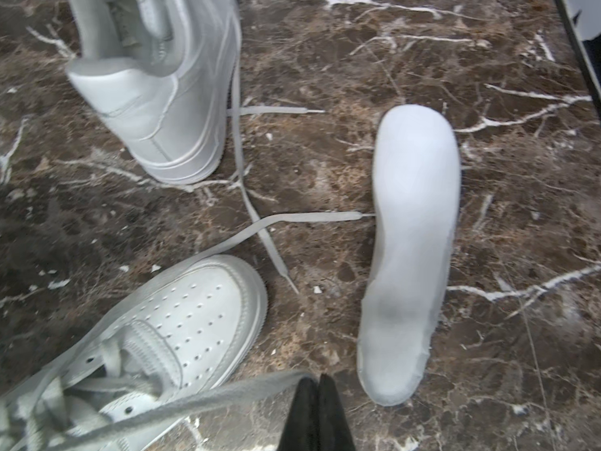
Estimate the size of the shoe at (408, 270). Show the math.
Physical size ≈ 26.1 cm
Opposite edges: (397, 403), (422, 106)
Size in the image = √((422 - 397)² + (403 - 106)²) = 298 px
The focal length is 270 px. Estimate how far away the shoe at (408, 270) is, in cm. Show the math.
Depth = focal length · physical size / size in the image = 270 · 26.1 / 298 = 23.6 cm
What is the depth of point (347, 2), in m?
0.339
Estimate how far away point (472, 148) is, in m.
0.287
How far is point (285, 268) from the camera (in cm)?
25.1
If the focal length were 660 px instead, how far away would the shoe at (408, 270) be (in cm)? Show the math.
Depth = focal length · physical size / size in the image = 660 · 26.1 / 298 = 57.8 cm
